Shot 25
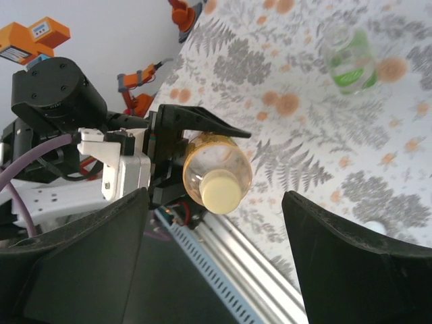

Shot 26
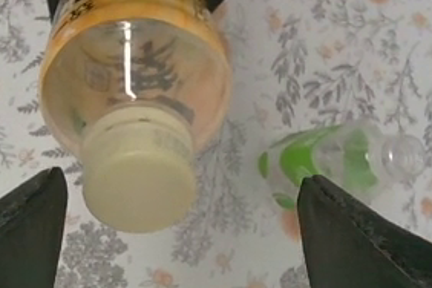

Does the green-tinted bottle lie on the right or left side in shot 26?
right
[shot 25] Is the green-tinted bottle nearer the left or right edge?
right
